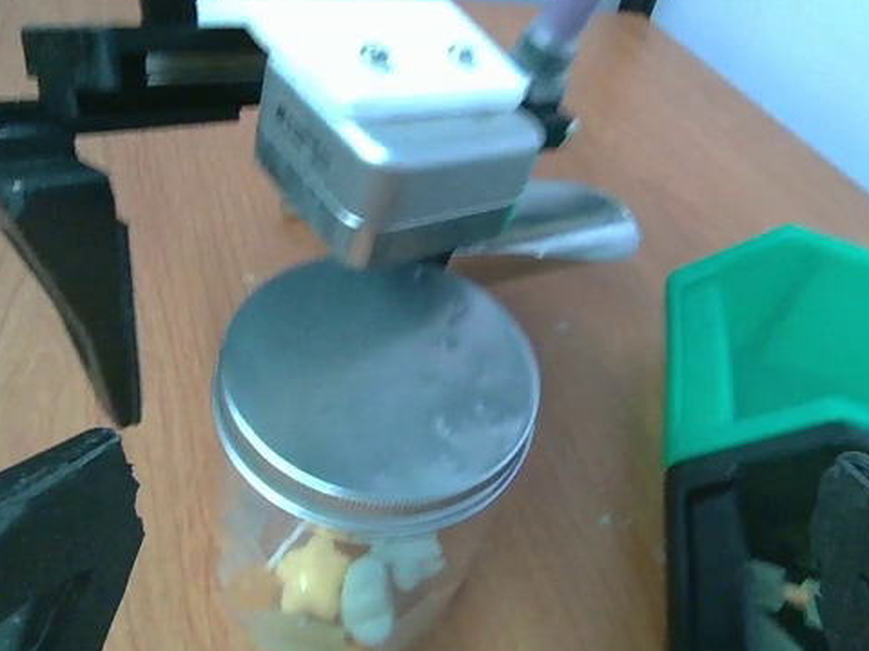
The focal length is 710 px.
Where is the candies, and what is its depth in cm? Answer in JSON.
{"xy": [331, 584], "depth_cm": 18.2}
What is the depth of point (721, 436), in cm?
26.7
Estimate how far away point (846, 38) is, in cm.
61.3
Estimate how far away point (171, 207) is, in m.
0.36
